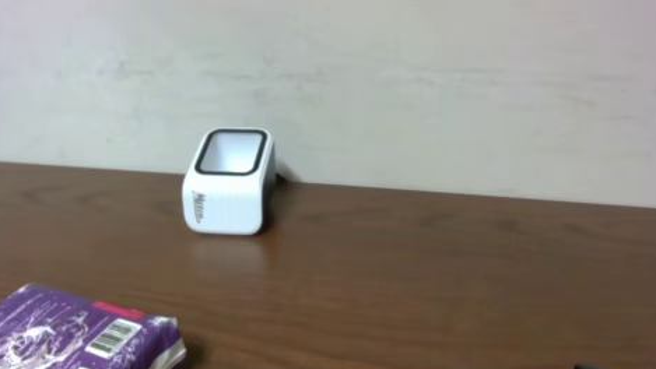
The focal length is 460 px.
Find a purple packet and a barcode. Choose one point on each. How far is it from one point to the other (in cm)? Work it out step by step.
Purple packet: pixel (52, 341), depth: about 26.6 cm
Barcode: pixel (104, 347), depth: about 26.7 cm
Difference in the image plane: about 3.0 cm
Depth difference = 26.7 - 26.6 = 0.1 cm
Straight-line distance = sqrt(difference in the image plane^2 + depth difference^2) = sqrt(3.0^2 + 0.1^2) = 3.0 cm
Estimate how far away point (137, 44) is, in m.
0.573
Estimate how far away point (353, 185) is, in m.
0.615
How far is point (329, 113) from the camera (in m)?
0.571
